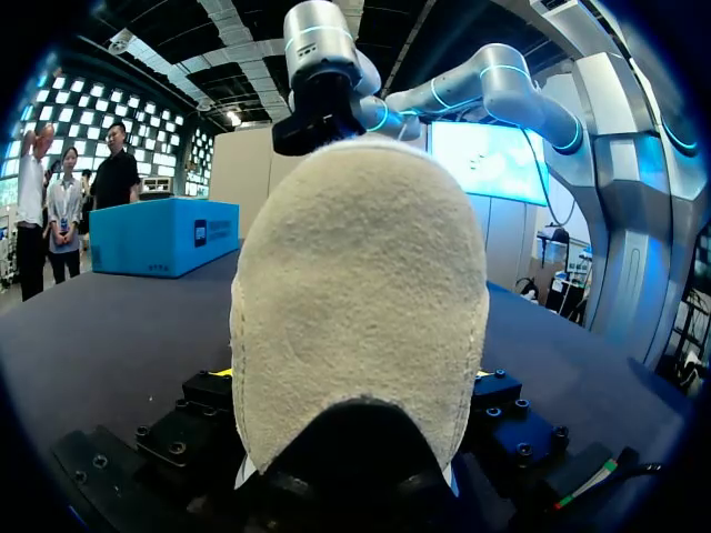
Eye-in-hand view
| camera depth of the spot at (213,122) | 4.701 m. |
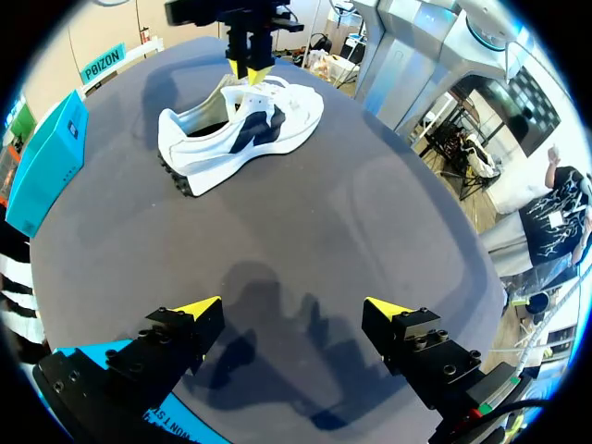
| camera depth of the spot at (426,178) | 0.351 m. |
